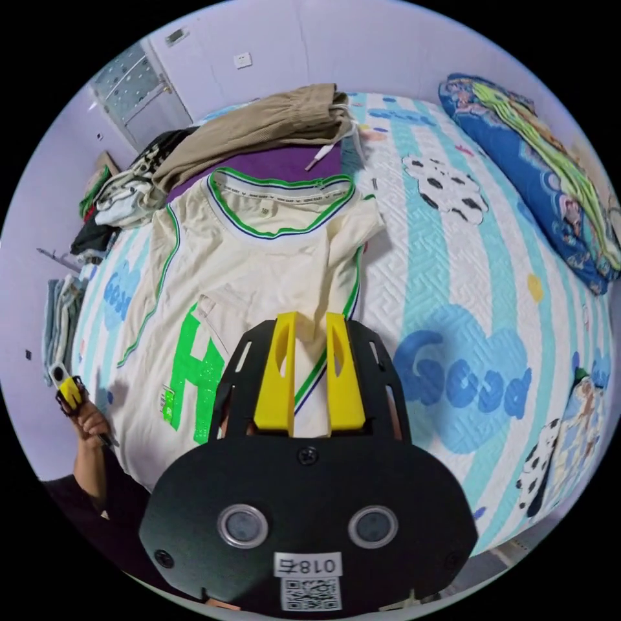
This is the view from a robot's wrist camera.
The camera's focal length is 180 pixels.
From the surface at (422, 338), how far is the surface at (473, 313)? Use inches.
That's roughly 3.5 in.
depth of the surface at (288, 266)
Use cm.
Looks like 21.4 cm.
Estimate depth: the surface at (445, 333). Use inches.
Its depth is about 6.9 in.
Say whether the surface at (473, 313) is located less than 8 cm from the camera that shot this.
no
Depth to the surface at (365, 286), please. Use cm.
Somewhere near 20.0 cm.
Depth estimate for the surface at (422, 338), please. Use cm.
About 17.9 cm from the camera.
